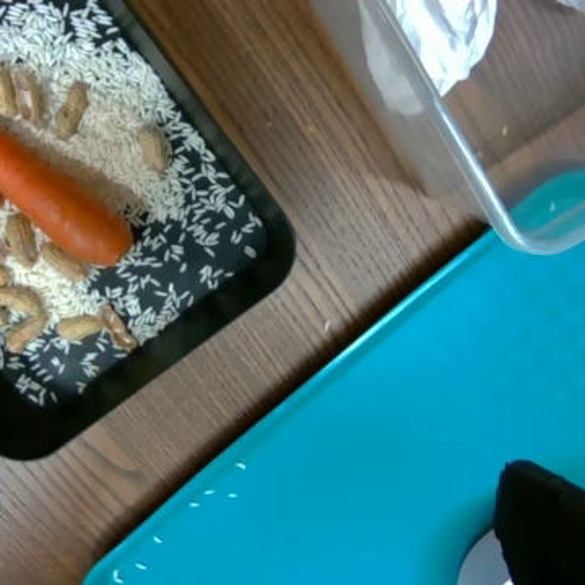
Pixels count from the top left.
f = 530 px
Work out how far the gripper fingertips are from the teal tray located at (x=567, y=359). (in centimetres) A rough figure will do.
29 centimetres
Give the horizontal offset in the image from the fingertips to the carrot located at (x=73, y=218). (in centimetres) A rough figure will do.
Left 8 centimetres
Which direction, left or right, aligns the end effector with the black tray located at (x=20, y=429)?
Left
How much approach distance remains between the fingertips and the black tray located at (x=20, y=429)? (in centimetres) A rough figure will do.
15 centimetres
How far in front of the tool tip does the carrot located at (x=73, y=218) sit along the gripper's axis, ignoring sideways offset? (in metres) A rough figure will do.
0.17 metres
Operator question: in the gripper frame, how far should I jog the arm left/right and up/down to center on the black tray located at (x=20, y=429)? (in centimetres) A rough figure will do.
Left 12 centimetres and down 12 centimetres
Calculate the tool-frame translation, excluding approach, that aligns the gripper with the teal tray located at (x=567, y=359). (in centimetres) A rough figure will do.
Right 19 centimetres and down 10 centimetres
